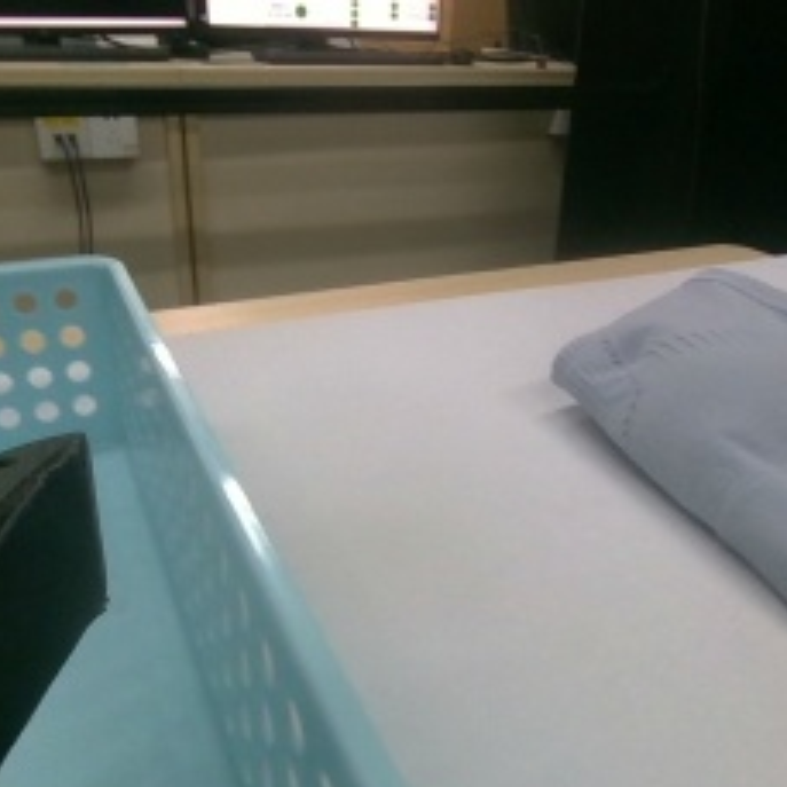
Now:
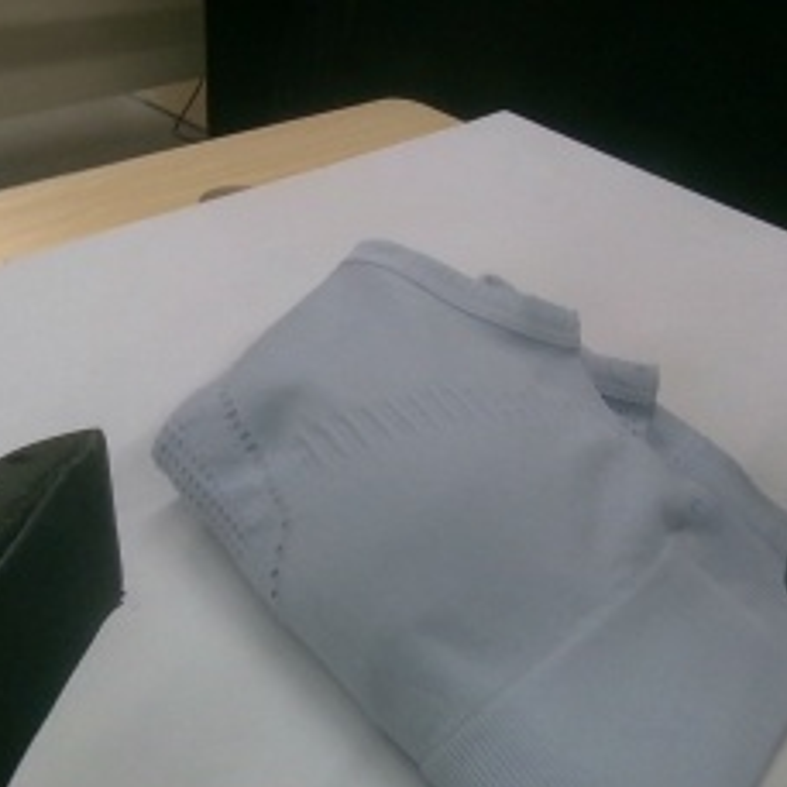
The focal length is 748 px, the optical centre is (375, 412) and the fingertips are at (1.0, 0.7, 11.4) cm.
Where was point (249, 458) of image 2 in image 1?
[616, 367]
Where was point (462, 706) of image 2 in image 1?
[747, 475]
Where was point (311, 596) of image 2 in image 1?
[650, 427]
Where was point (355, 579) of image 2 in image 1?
[682, 412]
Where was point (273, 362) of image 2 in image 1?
[635, 319]
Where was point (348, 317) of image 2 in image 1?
[690, 303]
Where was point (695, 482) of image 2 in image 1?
out of view
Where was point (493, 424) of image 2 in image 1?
[785, 351]
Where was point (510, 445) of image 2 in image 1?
out of view
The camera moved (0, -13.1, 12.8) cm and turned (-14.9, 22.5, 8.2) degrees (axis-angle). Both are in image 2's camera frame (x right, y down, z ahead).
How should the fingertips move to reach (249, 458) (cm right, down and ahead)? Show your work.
Same point in image 1: (616, 367)
Lens distortion: small
Corrected for the turn = (616, 367) rotated by (14.9, -22.5, -8.2) degrees = (295, 155)
Parallax in y = 155 - 458 = -303 px
Pixels from centre = 155 - 412 = -257 px
Depth = (focal length * move down - pixels from centre * move ahead) / parallax = (748 * (-13.1) - (-257) * 12.8) / (-303) = (-9798.8 - (-3289.6)) / (-303) = -6509.2 / (-303) = 21.5 cm
Right of the camera = (x - centre x) * depth / focal length = (249 - 375) * 21.5 / 748 = -3.6 cm
Down from the camera = (y - centre y) * depth / focal length = (458 - 412) * 21.5 / 748 = 1.3 cm
From the fingertips = (right, down, depth) - fingertips = (-3.6, 1.3, 21.5) - (1.0, 0.7, 11.4) = (-4.6, 0.6, 10.1) cm
If I closed now, would that point be between the fingertips? no
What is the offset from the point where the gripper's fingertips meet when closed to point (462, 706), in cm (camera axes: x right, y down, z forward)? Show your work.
Same point in image 1: (747, 475)
Lens distortion: small
Corrected for the turn = (747, 475) rotated by (14.9, -22.5, -8.2) degrees = (421, 251)
Parallax in y = 251 - 706 = -455 px
Pixels from centre = 251 - 412 = -161 px
Depth = (focal length * move down - pixels from centre * move ahead) / parallax = (748 * (-13.1) - (-161) * 12.8) / (-455) = (-9798.8 - (-2060.8)) / (-455) = -7738 / (-455) = 17.0 cm
Right of the camera = (x - centre x) * depth / focal length = (462 - 375) * 17.0 / 748 = 2.0 cm
Down from the camera = (y - centre y) * depth / focal length = (706 - 412) * 17.0 / 748 = 6.7 cm
From the fingertips = (right, down, depth) - fingertips = (2.0, 6.7, 17.0) - (1.0, 0.7, 11.4) = (1.0, 6.0, 5.6) cm
If I closed now, would that point be between the fingertips? no
